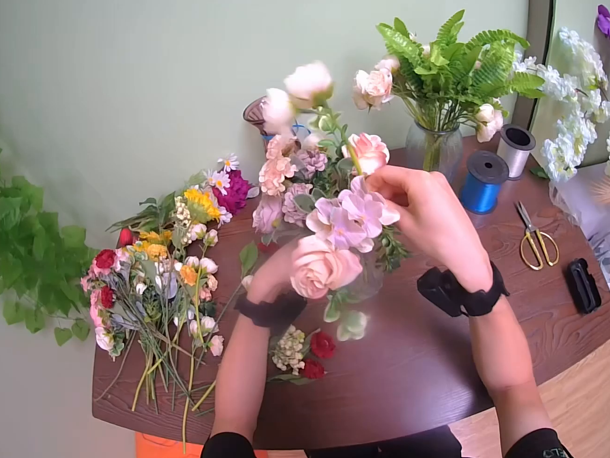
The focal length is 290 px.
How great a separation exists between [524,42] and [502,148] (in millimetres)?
334

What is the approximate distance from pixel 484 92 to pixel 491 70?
1.55 inches

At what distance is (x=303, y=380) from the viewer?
414 millimetres

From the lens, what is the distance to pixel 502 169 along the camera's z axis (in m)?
0.44

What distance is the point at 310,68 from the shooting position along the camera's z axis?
0.630ft

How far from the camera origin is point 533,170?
0.51 metres

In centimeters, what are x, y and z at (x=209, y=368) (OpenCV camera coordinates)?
(-18.1, 26.4, 47.4)

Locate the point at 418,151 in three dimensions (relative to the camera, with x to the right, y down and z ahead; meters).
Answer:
(0.187, -0.126, 0.433)

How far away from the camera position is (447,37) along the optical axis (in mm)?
301

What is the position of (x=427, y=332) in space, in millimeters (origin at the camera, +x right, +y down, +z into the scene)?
(194, 169, 408)

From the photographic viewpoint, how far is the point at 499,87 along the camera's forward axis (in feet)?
0.93

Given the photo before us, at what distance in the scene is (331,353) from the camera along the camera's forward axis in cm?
42.8

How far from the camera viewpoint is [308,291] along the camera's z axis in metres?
0.23

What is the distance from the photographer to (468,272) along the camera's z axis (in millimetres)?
235
